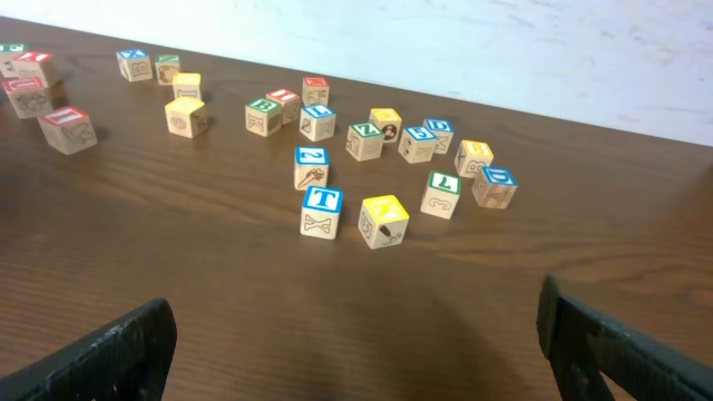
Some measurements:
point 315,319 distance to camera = 24.0cm
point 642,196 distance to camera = 41.9cm
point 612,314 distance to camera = 27.8cm
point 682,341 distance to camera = 26.7cm
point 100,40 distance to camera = 55.6cm
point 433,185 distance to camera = 32.8cm
